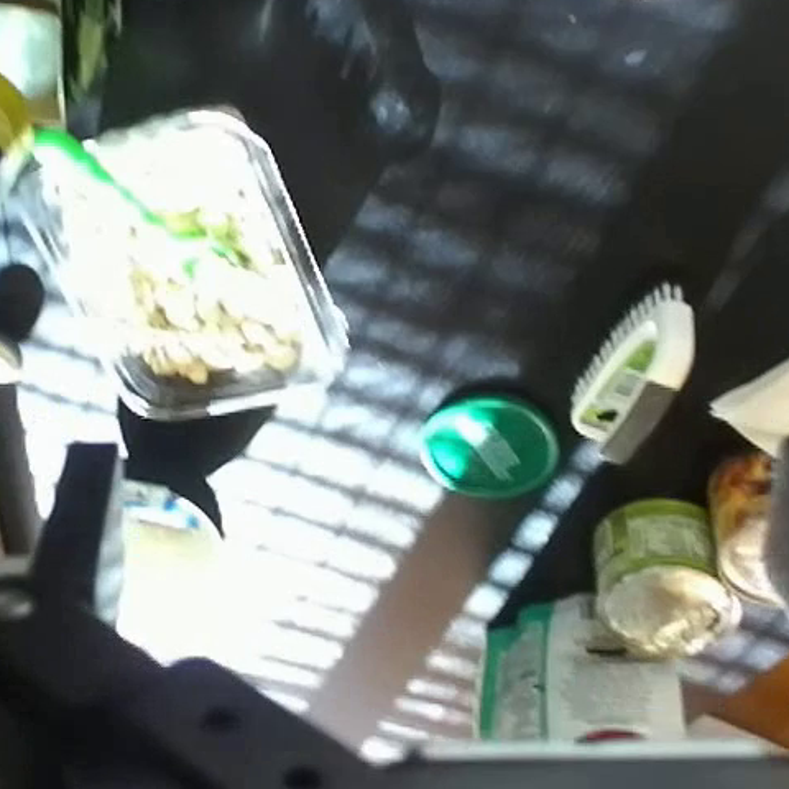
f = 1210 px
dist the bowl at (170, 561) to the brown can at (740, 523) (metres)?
about 0.374 metres
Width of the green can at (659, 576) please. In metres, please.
about 0.080 metres
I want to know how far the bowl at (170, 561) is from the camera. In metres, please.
about 0.848 metres
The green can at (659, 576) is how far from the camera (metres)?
about 0.757 metres
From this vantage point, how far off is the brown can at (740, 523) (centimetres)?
about 74.1 centimetres
